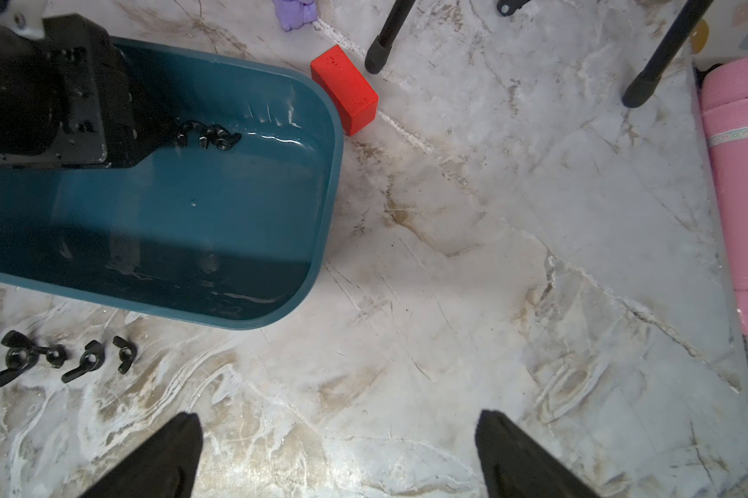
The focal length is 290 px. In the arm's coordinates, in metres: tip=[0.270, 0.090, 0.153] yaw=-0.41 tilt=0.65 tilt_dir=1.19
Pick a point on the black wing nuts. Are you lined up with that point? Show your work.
Black wing nuts: at (211, 136)
Going straight down, the gripper lands at: (345, 363)
Offset right in the image ≈ -0.116 m
Offset up in the image ≈ 0.175 m
Image right, in the arm's axes = (cos(yaw), sin(yaw)) = (cos(-0.41), sin(-0.41)) = (0.917, -0.399)
Image up, in the arm's axes = (-sin(yaw), cos(yaw)) = (0.399, 0.917)
Move = offset right × image right + offset up × image up = -0.116 × (0.917, -0.399) + 0.175 × (0.399, 0.917) = (-0.037, 0.207) m
New position = tip + move = (0.270, 0.090) + (-0.037, 0.207) = (0.233, 0.297) m
Length of the move = √((-0.037)² + 0.207²) = 0.210 m
Lined up (within 0.02 m)? 0.210 ≥ 0.02, so no
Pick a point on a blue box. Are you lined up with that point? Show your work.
Blue box: at (245, 217)
Going straight down, the gripper lands at: (345, 363)
Offset right in the image ≈ -0.084 m
Offset up in the image ≈ 0.111 m
Image right, in the arm's axes = (cos(yaw), sin(yaw)) = (cos(-0.41), sin(-0.41)) = (0.917, -0.399)
Image up, in the arm's axes = (-sin(yaw), cos(yaw)) = (0.399, 0.917)
Move = offset right × image right + offset up × image up = -0.084 × (0.917, -0.399) + 0.111 × (0.399, 0.917) = (-0.033, 0.135) m
New position = tip + move = (0.270, 0.090) + (-0.033, 0.135) = (0.237, 0.225) m
Length of the move = √((-0.033)² + 0.135²) = 0.139 m
Lined up (within 0.02 m)? 0.139 ≥ 0.02, so no
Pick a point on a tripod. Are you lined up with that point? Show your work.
Tripod: at (384, 37)
Going straight down, the gripper lands at: (345, 363)
Offset right in the image ≈ 0.031 m
Offset up in the image ≈ 0.242 m
Image right, in the arm's axes = (cos(yaw), sin(yaw)) = (cos(-0.41), sin(-0.41)) = (0.917, -0.399)
Image up, in the arm's axes = (-sin(yaw), cos(yaw)) = (0.399, 0.917)
Move = offset right × image right + offset up × image up = 0.031 × (0.917, -0.399) + 0.242 × (0.399, 0.917) = (0.125, 0.210) m
New position = tip + move = (0.270, 0.090) + (0.125, 0.210) = (0.395, 0.300) m
Length of the move = √(0.125² + 0.210²) = 0.244 m
Lined up (within 0.02 m)? 0.244 ≥ 0.02, so no
